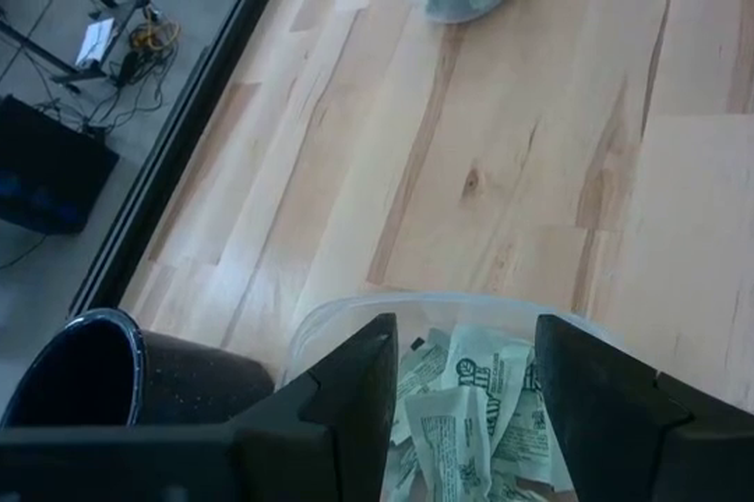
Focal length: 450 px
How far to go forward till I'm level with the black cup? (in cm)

approx. 10.1 cm

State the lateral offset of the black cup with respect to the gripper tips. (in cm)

17.4 cm to the left

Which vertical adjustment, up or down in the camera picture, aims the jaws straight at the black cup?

down

